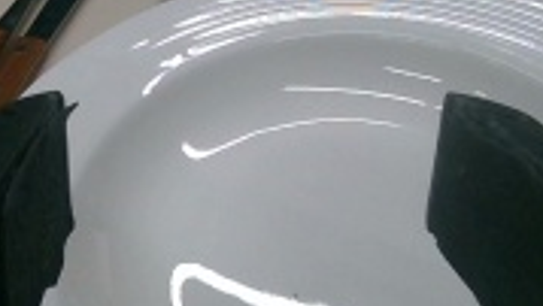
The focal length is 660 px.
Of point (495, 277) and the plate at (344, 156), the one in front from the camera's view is point (495, 277).
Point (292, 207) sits 20.1 cm from the camera.
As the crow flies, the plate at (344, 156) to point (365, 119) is 1.7 cm.
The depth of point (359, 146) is 21.7 cm.
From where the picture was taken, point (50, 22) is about 27.3 cm away.
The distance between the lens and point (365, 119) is 22.3 cm.
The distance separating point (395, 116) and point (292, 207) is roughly 4.9 cm.
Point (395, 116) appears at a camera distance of 22.2 cm.
